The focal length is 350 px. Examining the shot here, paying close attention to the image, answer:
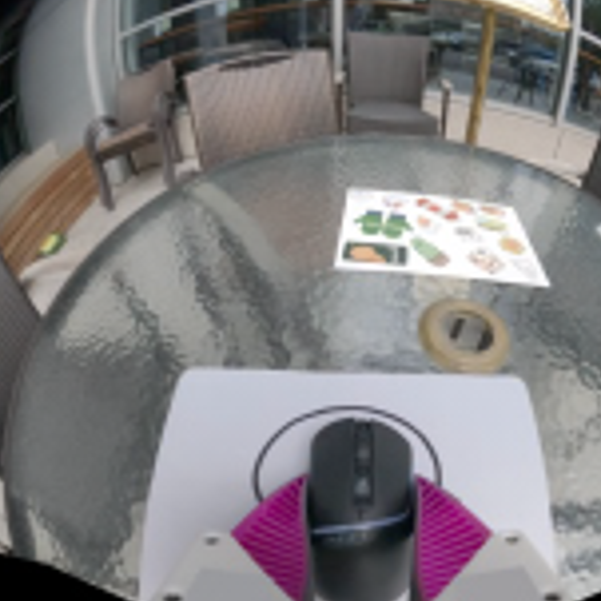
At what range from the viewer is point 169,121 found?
2.07 m

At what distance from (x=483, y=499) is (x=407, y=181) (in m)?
0.40

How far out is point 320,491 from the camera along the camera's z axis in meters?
0.13

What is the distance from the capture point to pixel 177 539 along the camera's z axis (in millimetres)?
176

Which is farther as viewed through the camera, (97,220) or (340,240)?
(97,220)

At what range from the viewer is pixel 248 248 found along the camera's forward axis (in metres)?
0.37

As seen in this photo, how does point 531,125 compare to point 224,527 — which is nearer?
point 224,527

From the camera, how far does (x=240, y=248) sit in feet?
1.22

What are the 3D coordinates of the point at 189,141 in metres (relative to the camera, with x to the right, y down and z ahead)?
(-0.990, -1.378, 2.649)

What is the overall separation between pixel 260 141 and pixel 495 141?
213.5 centimetres

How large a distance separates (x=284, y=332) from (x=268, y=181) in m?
0.28

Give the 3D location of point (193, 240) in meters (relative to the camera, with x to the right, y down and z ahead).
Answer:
(-0.129, -0.073, 0.397)

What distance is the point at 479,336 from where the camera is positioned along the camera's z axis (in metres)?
0.25

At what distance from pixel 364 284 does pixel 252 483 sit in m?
0.19

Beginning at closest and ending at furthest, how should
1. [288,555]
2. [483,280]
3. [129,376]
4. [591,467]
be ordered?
[288,555], [591,467], [129,376], [483,280]

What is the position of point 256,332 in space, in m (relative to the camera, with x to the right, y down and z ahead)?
(-0.037, 0.025, 0.286)

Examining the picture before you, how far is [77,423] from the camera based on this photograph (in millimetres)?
246

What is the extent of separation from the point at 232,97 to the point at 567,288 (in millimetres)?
1126

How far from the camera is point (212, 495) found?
19.6cm

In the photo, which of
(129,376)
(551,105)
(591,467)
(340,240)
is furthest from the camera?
(551,105)

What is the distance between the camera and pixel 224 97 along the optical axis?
1.01 m

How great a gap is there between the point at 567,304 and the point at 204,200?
45.8 centimetres

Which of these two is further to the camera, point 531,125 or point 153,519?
point 531,125
